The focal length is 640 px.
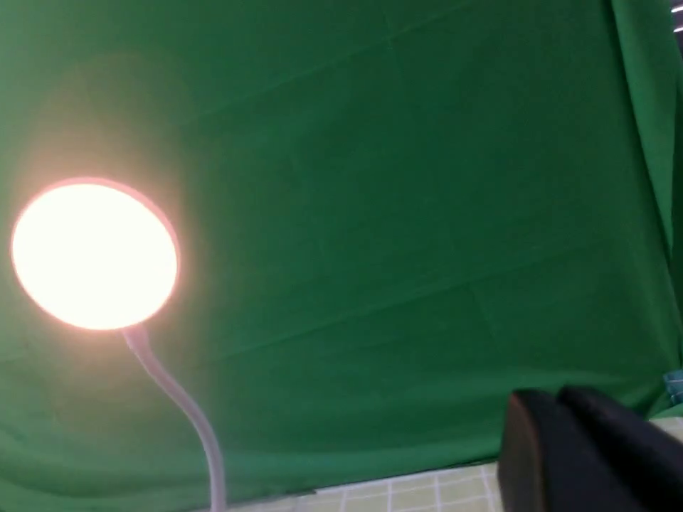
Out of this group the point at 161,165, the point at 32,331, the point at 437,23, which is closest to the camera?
the point at 437,23

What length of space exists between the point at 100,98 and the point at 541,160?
16.86 inches

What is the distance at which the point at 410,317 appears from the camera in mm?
651

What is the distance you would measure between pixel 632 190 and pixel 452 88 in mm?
189

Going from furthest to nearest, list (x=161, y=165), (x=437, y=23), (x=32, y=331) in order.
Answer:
(x=32, y=331), (x=161, y=165), (x=437, y=23)

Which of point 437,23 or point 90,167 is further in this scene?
point 90,167

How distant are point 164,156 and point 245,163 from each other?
0.272 feet

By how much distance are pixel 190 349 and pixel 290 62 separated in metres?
0.313

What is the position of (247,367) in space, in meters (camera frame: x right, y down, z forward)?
(-0.100, 0.118, 0.680)

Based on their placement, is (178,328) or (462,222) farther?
(178,328)

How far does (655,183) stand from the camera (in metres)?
0.603

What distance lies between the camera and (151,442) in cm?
71.5

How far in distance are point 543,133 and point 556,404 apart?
1.772 ft

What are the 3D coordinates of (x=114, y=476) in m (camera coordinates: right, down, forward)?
(-0.254, 0.247, 0.711)

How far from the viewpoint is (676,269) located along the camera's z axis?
0.641 m

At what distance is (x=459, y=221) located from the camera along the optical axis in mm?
627

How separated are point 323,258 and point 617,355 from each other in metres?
0.300

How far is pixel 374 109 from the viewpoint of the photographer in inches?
24.22

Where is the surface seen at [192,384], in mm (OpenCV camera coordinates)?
(-161, 139, 690)

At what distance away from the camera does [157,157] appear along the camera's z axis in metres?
0.644

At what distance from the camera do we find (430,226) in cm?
63.1

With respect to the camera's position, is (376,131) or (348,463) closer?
(376,131)

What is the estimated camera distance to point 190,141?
0.637 meters
